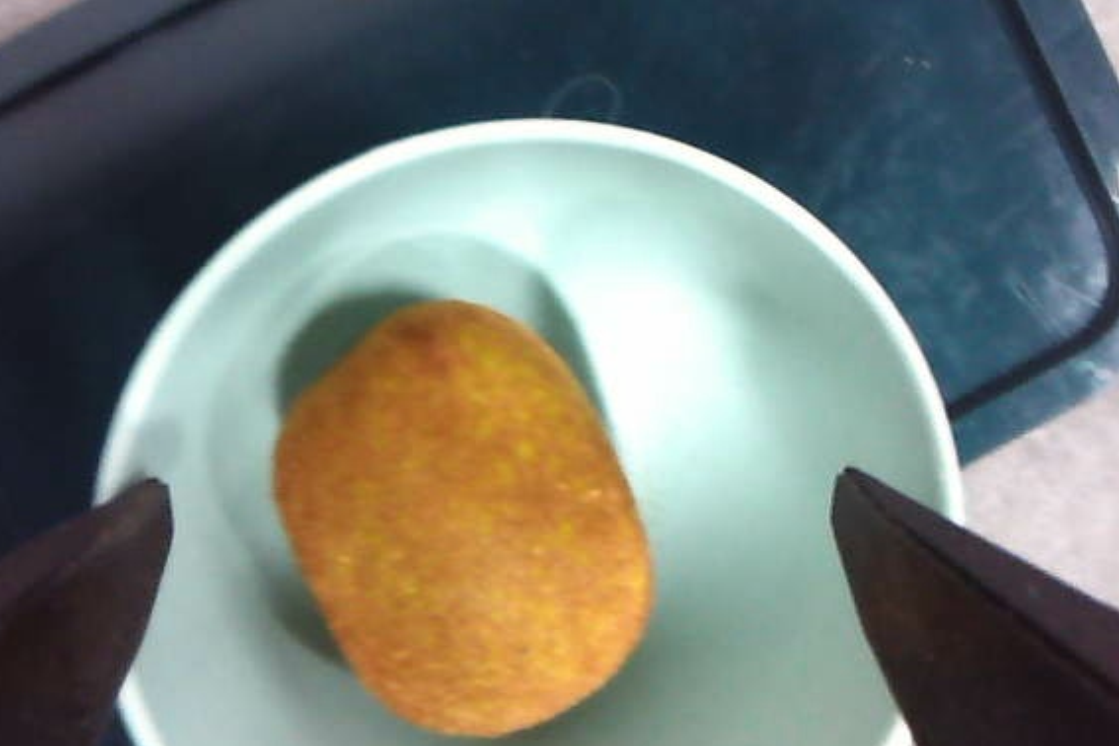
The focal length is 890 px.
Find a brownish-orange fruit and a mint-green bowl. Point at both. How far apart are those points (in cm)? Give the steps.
Brownish-orange fruit: pixel (462, 518), depth: about 13.9 cm
Mint-green bowl: pixel (731, 342), depth: about 17.7 cm
Gap across the image: about 5.7 cm
Depth gap = 17.7 - 13.9 = 3.8 cm
Straight-line distance = sqrt(gap across the image^2 + depth gap^2) = sqrt(5.7^2 + 3.8^2) = 6.9 cm
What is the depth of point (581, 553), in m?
0.145
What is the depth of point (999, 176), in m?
0.186
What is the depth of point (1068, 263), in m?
0.186
